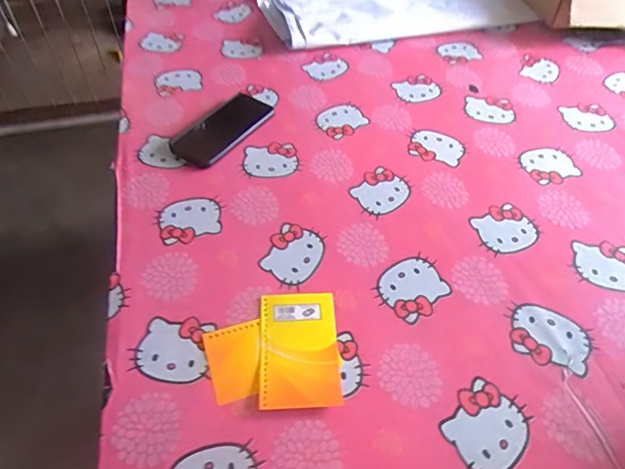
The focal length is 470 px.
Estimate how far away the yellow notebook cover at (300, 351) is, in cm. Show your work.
Edge pixels: (300, 293), (300, 409)
True size across the view ≈ 12.1 cm
Size in the image = 409 - 293 = 116 px
Depth = focal length * true size / size in the image = 470 * 12.1 / 116 = 49.0 cm
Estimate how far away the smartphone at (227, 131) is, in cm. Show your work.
Edge pixels: (181, 159), (260, 100)
True size across the view ≈ 14.9 cm
Size in the image = sqrt((260 - 181)^2 + (159 - 100)^2) = 99 px
Depth = focal length * true size / size in the image = 470 * 14.9 / 99 = 70.7 cm
